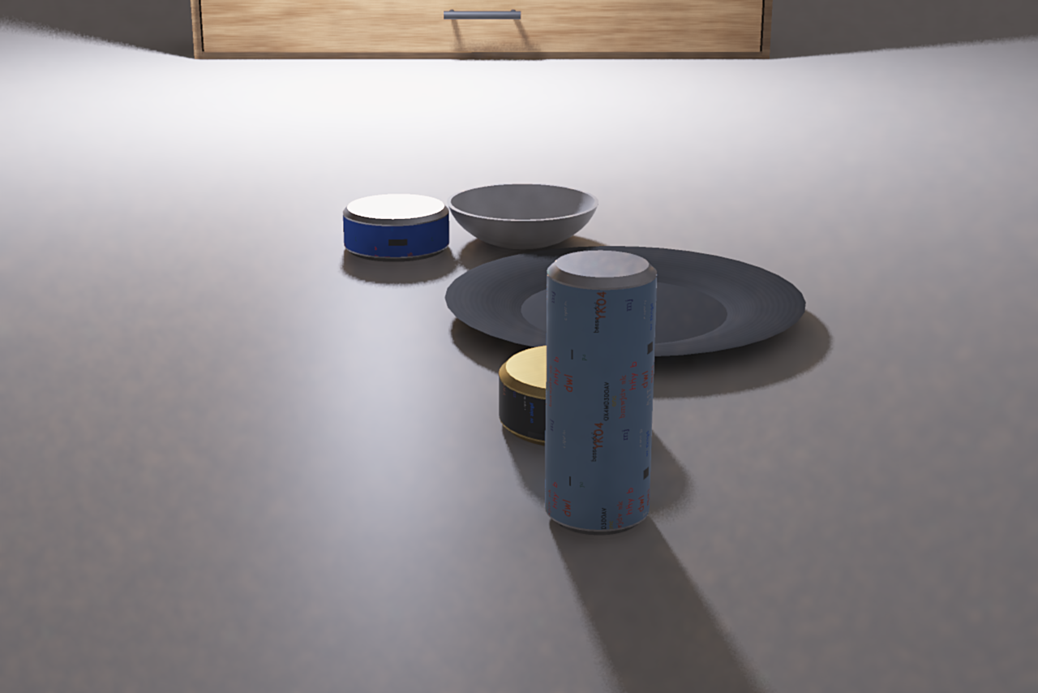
The bowl at [522, 208] has a depth from the camera of 1.3 metres.
